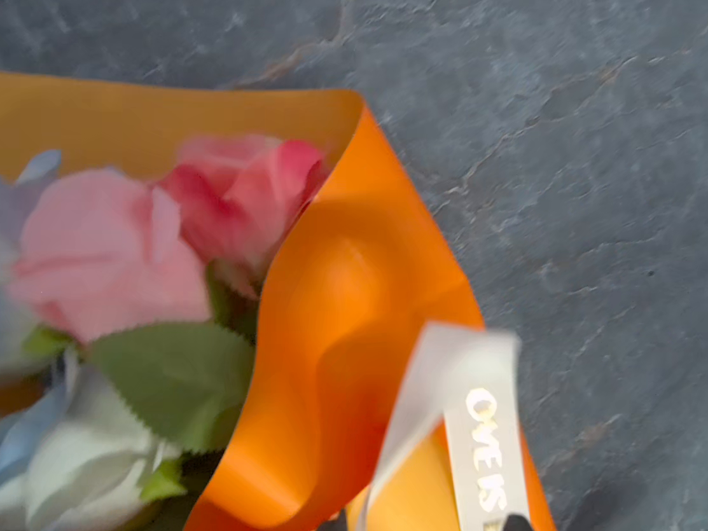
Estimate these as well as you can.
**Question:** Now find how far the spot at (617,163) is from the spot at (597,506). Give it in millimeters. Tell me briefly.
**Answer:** The spot at (597,506) and the spot at (617,163) are 202 mm apart.

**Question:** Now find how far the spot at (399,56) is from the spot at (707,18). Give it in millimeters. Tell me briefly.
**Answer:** The spot at (707,18) and the spot at (399,56) are 232 mm apart.

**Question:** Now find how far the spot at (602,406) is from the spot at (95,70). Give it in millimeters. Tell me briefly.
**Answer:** The spot at (95,70) and the spot at (602,406) are 308 mm apart.

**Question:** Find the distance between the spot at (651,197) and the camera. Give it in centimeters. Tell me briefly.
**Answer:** Measured from the camera, the spot at (651,197) is 26.0 cm away.

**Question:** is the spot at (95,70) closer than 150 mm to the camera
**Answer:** No

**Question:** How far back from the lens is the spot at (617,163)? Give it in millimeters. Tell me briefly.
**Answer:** The range from the camera to the spot at (617,163) is 256 mm.

